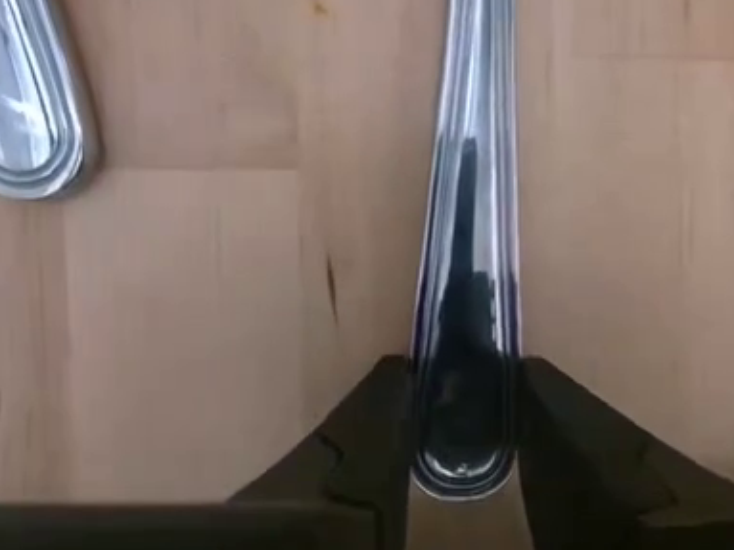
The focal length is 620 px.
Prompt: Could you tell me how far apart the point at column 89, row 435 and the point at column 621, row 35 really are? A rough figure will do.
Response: The distance of the point at column 89, row 435 from the point at column 621, row 35 is about 10 centimetres.

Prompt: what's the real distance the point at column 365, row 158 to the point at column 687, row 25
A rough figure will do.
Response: The distance of the point at column 365, row 158 from the point at column 687, row 25 is about 5 centimetres.

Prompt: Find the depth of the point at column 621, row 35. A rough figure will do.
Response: Seen from the camera, the point at column 621, row 35 lies at a depth of 9 centimetres.

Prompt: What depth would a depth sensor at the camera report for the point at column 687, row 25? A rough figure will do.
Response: The distance from the camera to the point at column 687, row 25 comes out to 9 centimetres.

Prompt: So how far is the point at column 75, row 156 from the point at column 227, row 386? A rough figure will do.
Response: The Euclidean distance from the point at column 75, row 156 to the point at column 227, row 386 measures 4 centimetres.

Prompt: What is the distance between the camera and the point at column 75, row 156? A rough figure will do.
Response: The range from the camera to the point at column 75, row 156 is 9 centimetres.

